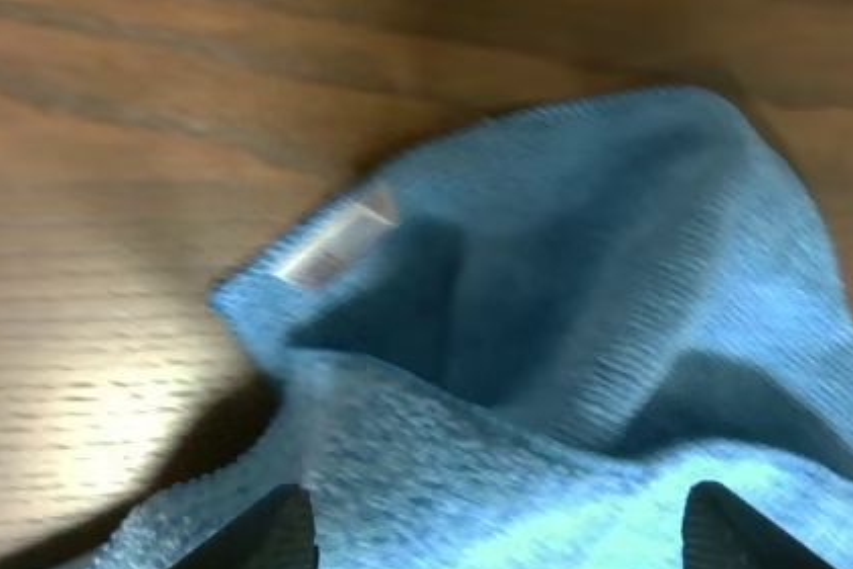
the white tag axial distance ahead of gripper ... 0.07 m
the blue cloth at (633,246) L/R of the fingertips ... Right
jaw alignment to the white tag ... Left 0.04 m, then up 0.02 m
